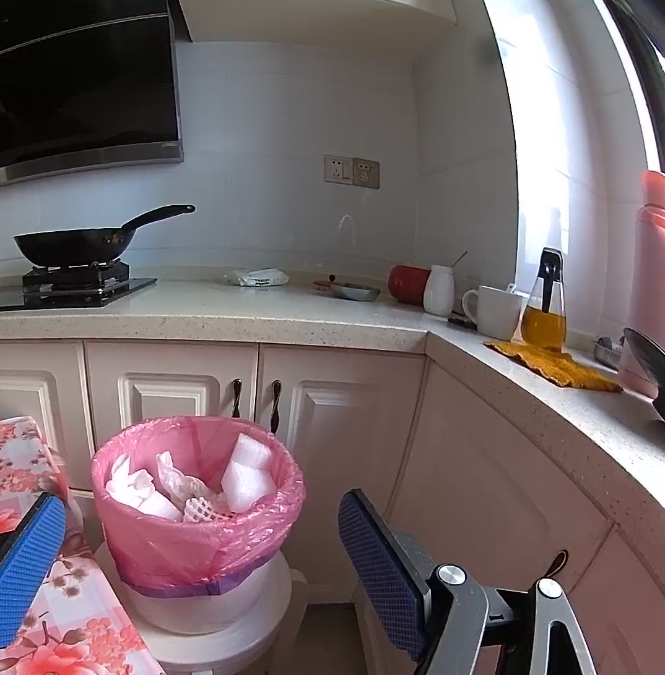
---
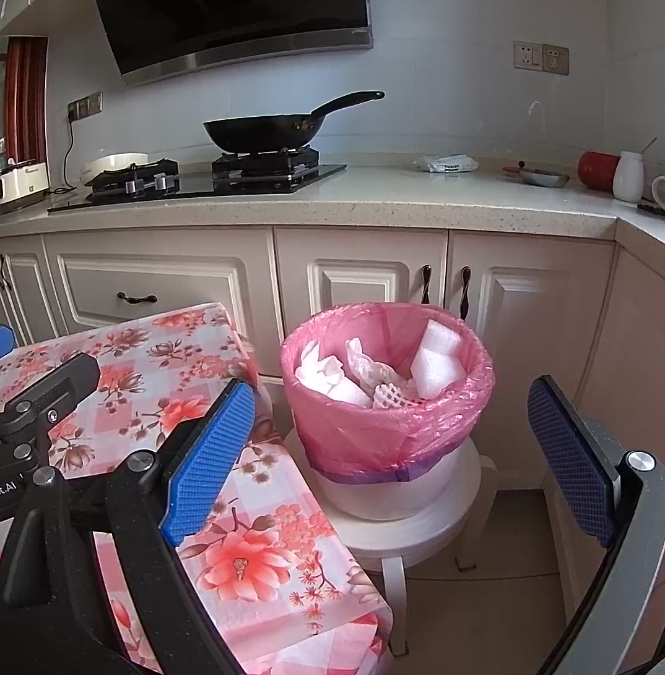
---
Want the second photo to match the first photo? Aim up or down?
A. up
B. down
A
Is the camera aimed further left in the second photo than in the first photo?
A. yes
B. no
A
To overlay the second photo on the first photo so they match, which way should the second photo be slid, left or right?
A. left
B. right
A
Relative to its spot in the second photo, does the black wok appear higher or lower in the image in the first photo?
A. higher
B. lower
B
